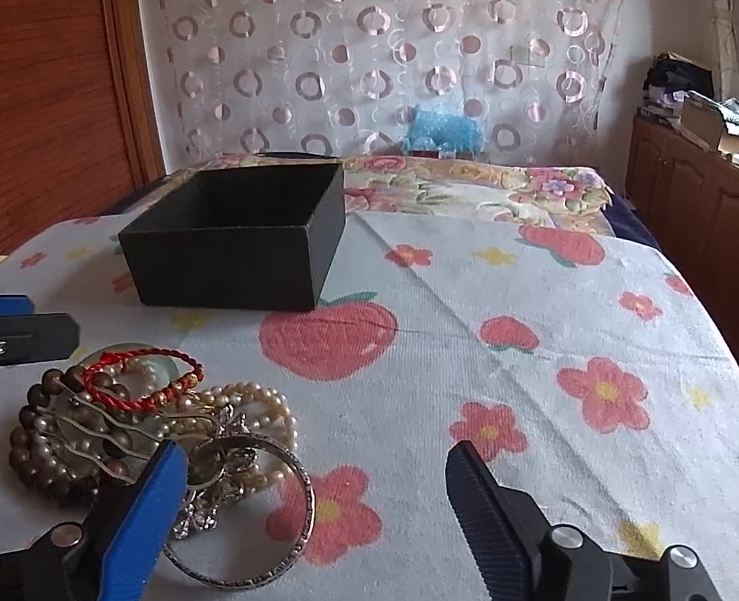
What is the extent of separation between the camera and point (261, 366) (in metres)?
0.225

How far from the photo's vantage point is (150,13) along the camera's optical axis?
5.722ft

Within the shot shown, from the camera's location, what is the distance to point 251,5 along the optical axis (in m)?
1.734

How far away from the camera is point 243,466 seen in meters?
0.158

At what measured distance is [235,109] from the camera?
2046 mm

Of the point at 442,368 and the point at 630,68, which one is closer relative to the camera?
the point at 442,368

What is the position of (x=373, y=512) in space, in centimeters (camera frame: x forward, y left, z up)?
(15.4, -0.3, -8.1)

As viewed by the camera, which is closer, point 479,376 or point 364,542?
point 364,542

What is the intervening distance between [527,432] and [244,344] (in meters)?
0.158

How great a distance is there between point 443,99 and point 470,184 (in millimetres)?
906

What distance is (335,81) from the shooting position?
1930mm

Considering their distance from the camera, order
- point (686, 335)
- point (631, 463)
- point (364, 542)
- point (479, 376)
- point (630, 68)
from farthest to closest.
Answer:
point (630, 68), point (686, 335), point (479, 376), point (631, 463), point (364, 542)

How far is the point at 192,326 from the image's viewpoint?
0.255 m

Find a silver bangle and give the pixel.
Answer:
[277, 540]

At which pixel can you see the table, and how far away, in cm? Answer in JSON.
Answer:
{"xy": [532, 427], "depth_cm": 18.8}

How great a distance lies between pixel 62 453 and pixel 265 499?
105 mm

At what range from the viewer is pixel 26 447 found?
6.17 inches

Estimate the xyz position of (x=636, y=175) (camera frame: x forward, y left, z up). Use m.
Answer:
(1.825, -1.340, 0.637)

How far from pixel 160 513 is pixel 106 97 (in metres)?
1.421
